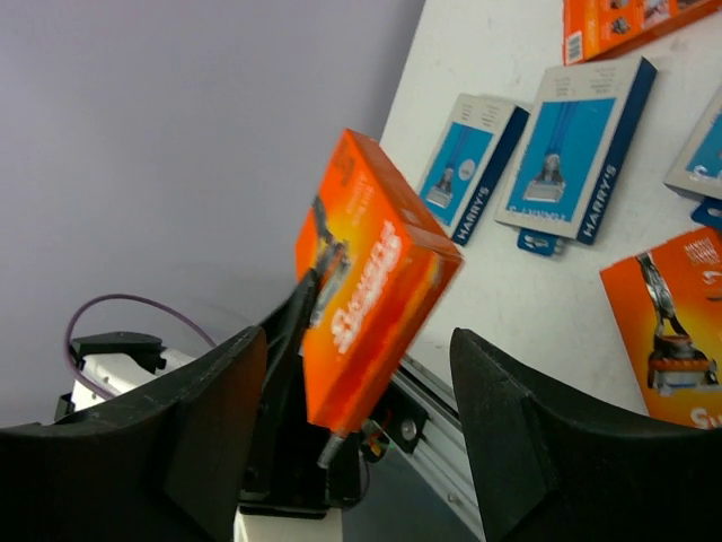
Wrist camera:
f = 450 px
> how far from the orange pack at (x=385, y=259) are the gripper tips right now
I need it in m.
Around 0.036 meters.
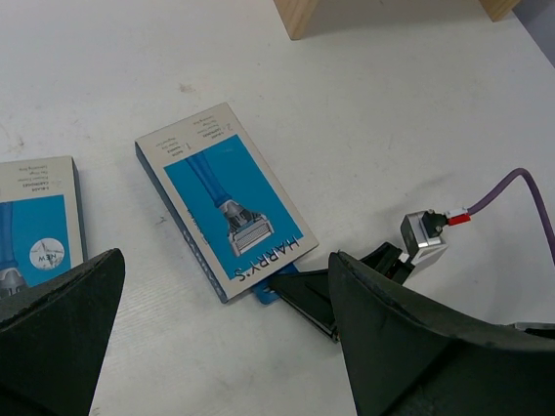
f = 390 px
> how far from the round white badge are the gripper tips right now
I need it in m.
Around 0.250 meters.
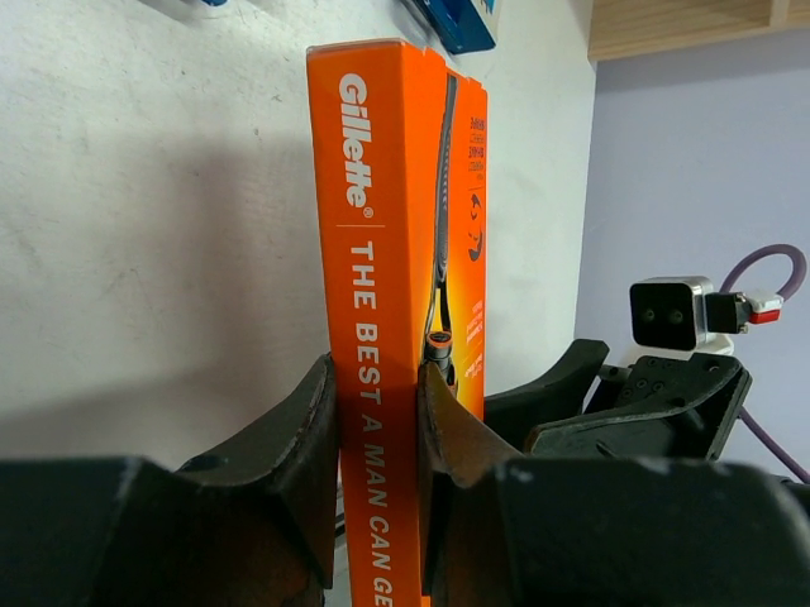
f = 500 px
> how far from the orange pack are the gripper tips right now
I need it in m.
Around 0.072 meters.
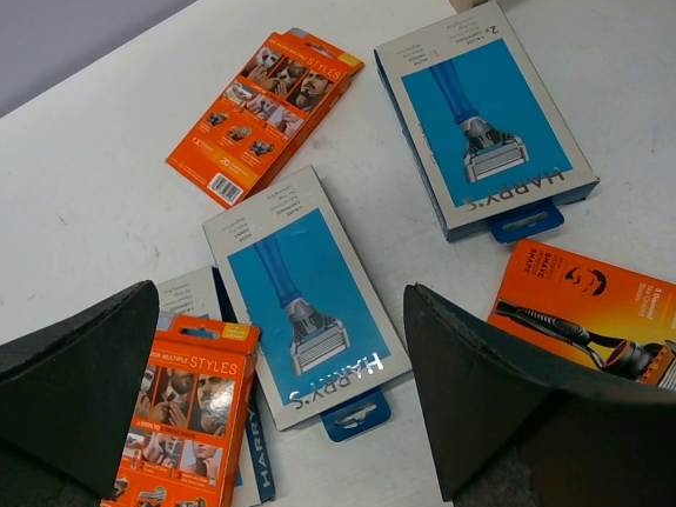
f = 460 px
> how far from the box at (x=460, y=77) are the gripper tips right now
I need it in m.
Around 0.319 meters.
